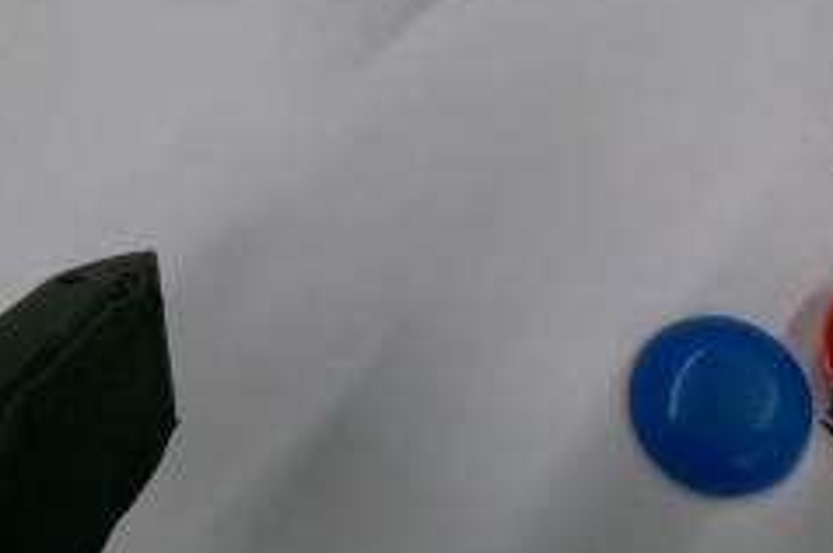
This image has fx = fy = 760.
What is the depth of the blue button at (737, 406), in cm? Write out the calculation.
True size ≈ 2.8 cm
Edges: (628, 406), (810, 406)
Size in the image = 810 - 628 = 182 px
Distance = focal length * true size / size in the image = 760 * 2.8 / 182 = 11.7 cm
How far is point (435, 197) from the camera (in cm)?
13.7
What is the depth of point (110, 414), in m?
0.08
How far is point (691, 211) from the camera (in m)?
0.14
